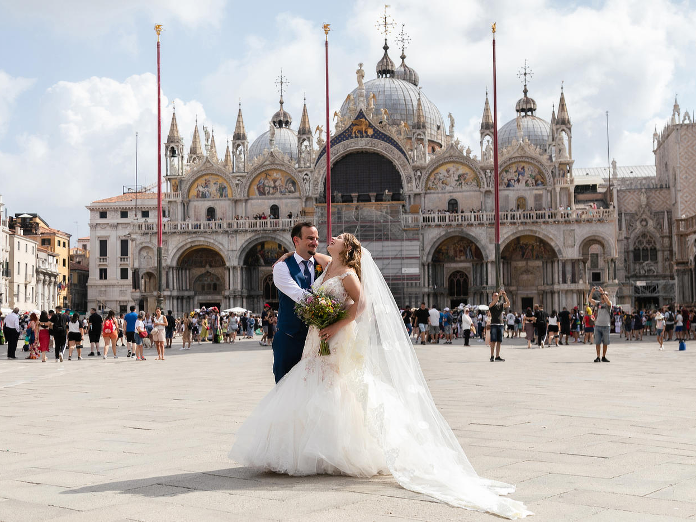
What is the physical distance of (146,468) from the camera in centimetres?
610

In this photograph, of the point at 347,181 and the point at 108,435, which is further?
the point at 347,181

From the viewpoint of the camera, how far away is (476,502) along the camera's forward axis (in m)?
4.80

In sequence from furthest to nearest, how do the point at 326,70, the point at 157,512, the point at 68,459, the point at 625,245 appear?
the point at 625,245, the point at 326,70, the point at 68,459, the point at 157,512

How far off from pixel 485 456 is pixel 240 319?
1461 inches

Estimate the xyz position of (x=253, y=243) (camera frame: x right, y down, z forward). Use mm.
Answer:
(-5627, -1017, 49158)

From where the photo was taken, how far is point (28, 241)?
64.8 m

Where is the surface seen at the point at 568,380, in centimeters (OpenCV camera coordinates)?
(350, 189, 1307)

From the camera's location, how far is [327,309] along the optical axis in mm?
5931

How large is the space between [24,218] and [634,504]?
77414 mm

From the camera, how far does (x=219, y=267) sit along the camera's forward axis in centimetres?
5161

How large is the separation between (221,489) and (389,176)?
1784 inches

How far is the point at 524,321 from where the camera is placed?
1201 inches

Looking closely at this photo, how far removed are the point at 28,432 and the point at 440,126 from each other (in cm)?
5756

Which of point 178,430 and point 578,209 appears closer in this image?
point 178,430

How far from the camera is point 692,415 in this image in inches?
338

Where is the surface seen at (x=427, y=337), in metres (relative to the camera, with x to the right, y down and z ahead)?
(2.94, 2.84, 30.50)

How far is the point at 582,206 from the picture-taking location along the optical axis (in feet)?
194

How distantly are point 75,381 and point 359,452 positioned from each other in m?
9.94

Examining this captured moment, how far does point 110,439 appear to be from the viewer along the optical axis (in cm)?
751

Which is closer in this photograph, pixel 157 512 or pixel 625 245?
pixel 157 512

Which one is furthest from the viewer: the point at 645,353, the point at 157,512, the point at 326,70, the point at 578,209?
the point at 578,209

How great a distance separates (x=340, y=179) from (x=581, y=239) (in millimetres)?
14648
